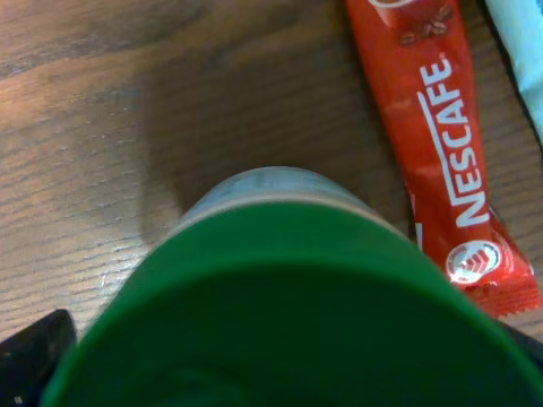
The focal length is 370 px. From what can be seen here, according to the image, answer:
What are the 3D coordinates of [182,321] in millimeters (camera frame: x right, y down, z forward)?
(-16, 21, 64)

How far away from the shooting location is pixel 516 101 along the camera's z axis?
0.12 m

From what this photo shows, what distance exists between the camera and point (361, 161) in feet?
0.39

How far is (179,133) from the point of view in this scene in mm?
118

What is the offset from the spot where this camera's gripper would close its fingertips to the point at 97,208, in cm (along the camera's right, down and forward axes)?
(-5.3, -3.3, 2.8)

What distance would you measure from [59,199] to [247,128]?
7.0cm

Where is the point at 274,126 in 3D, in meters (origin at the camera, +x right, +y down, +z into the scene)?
(0.001, -0.025, 0.118)

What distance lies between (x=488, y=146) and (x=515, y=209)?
0.02m

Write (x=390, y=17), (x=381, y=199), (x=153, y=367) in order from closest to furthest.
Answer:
(x=153, y=367), (x=390, y=17), (x=381, y=199)

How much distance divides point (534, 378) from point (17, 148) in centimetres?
15.1

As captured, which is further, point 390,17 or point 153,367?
point 390,17

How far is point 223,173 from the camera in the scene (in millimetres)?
121

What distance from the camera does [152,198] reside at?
0.401ft

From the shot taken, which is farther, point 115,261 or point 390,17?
point 115,261

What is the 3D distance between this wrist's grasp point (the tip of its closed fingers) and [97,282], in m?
0.07

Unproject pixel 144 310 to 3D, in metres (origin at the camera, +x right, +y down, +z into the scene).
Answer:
(-0.023, 0.019, 0.064)

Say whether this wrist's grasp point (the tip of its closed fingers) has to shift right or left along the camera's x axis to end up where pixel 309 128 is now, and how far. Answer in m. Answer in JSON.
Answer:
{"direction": "right", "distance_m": 0.019}

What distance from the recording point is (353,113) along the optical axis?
0.385 ft

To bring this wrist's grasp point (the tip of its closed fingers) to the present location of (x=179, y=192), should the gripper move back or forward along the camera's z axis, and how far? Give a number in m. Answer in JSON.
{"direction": "forward", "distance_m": 0.027}

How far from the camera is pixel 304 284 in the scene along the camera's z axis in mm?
65

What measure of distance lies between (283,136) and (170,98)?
3.8 centimetres

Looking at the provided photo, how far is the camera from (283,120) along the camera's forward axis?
0.12 metres

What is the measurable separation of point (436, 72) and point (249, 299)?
0.08 m

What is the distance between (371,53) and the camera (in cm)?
10.4

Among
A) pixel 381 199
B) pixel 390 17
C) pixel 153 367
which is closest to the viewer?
pixel 153 367

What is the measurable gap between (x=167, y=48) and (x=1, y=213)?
0.271 feet
